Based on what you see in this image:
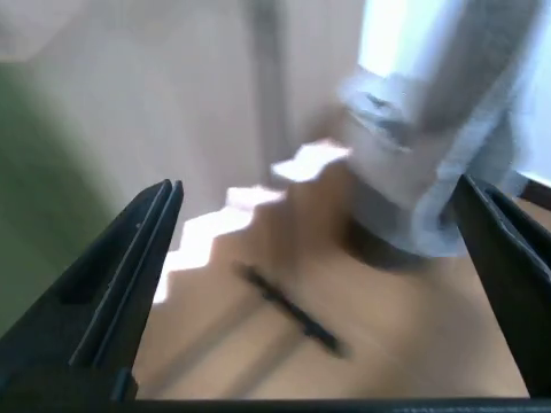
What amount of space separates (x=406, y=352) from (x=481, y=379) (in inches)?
7.09

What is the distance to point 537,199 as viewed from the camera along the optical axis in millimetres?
1249

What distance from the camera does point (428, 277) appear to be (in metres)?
1.070

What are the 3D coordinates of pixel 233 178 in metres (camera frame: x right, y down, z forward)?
(-0.126, -0.084, 1.127)

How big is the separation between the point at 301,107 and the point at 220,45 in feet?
1.281

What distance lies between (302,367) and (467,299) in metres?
0.513

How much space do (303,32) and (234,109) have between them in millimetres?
303

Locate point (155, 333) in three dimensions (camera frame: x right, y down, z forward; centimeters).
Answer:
(-30.8, 32.7, 95.9)

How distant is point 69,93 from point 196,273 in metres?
0.588

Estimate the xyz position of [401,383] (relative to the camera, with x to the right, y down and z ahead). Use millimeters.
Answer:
(301, 425, 867)

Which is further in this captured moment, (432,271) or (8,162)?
(432,271)

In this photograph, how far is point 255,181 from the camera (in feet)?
3.952

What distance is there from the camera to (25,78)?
0.620 metres

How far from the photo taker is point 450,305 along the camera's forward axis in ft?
3.315

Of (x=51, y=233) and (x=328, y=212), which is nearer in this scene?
(x=51, y=233)

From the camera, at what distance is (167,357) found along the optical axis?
3.003 feet

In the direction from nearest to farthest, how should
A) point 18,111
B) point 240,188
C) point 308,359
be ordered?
point 18,111, point 308,359, point 240,188

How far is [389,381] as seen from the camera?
870 millimetres

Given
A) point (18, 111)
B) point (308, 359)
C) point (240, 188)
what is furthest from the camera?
point (240, 188)

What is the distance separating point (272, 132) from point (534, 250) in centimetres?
104.1

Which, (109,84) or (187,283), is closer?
(109,84)

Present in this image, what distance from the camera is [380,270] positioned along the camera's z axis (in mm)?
1079

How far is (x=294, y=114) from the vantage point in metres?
1.183
